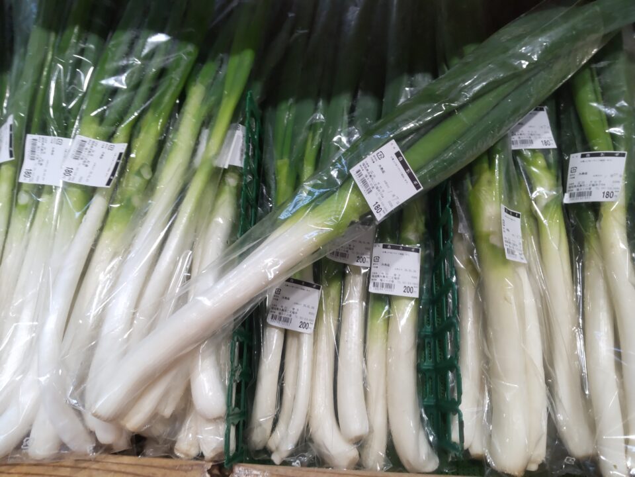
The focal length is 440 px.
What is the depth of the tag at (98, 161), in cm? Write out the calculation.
Opposite edges: (65, 158), (118, 167)
Actual size ≈ 6.1 cm
Size in pixels = √((118 − 65)² + (167 − 158)²) = 54 px
Distance = focal length × actual size ÷ size in pixels = 440 × 6.1 ÷ 54 = 49.7 cm
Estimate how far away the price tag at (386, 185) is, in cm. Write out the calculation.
Opposite edges: (370, 153), (401, 205)
Actual size ≈ 5.9 cm
Size in pixels = √((401 − 370)² + (205 − 153)²) = 61 px
Distance = focal length × actual size ÷ size in pixels = 440 × 5.9 ÷ 61 = 42.6 cm
